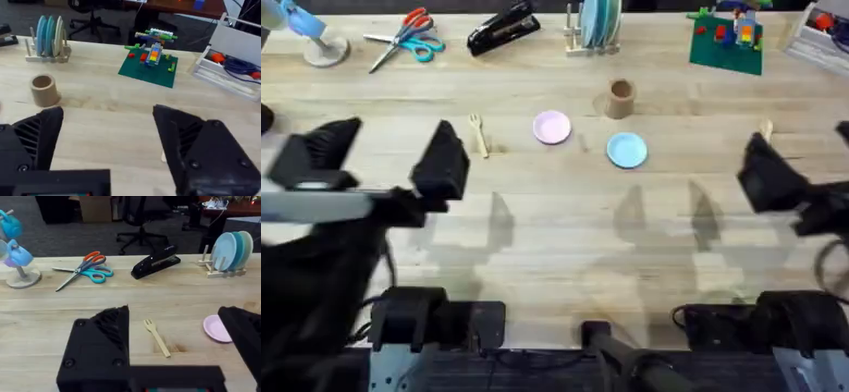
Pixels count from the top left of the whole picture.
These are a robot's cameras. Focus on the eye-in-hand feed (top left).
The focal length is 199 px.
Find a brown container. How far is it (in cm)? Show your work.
Position in the image: (44, 89)
Edges: (32, 94), (56, 87)
Size in the image = sqrt((56 - 32)^2 + (94 - 87)^2) = 25 px
True size ≈ 5.5 cm
Depth = focal length * true size / size in the image = 199 * 5.5 / 25 = 43.8 cm
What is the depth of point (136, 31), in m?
1.52
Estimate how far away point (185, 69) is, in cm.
62.4
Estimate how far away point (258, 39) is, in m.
0.56
